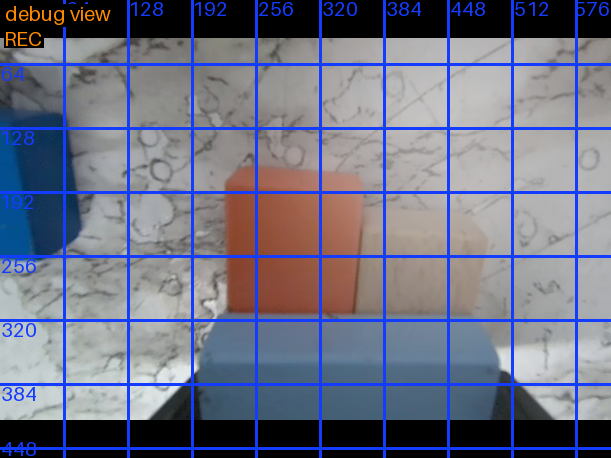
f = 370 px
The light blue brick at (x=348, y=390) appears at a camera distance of 7.6 cm.
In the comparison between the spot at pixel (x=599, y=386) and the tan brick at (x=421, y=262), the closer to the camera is the tan brick at (x=421, y=262).
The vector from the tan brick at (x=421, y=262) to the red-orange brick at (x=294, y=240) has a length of 2.9 cm.
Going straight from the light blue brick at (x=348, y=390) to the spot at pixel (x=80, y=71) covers 8.9 cm.
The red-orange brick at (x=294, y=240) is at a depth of 8.2 cm.
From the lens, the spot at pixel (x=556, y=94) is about 7.8 cm away.
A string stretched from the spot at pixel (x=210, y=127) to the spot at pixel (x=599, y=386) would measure 13.4 cm.
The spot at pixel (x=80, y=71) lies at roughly 8.8 cm from the camera.
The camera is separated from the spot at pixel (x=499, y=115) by 8.1 cm.
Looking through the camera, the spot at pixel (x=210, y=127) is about 9.0 cm away.
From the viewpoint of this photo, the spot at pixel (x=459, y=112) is 8.2 cm away.
